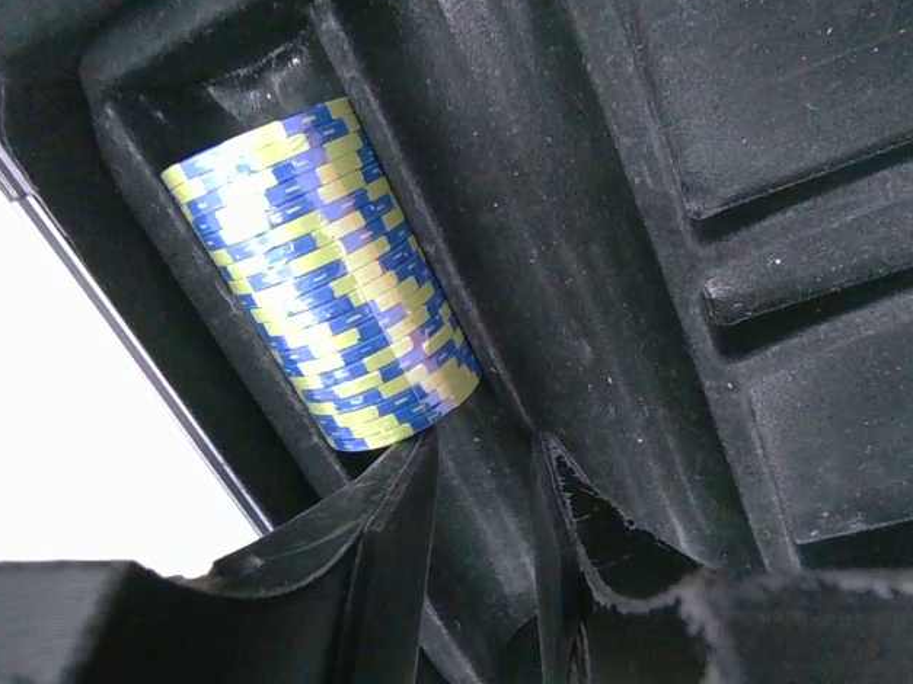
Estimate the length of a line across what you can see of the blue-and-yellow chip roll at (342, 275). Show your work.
Physical size ≈ 3.6 cm
Edges: (253, 320), (415, 239)
Size in the image = √((415 − 253)² + (320 − 239)²) = 181 px
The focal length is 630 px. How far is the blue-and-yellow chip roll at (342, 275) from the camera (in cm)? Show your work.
Depth = focal length × physical size / size in the image = 630 × 3.6 / 181 = 12.5 cm
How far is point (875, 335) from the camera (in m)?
0.146
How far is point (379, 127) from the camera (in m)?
0.123
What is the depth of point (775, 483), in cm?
15.2
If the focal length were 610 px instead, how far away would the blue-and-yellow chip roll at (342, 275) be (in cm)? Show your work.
Depth = focal length × physical size / size in the image = 610 × 3.6 / 181 = 12.1 cm
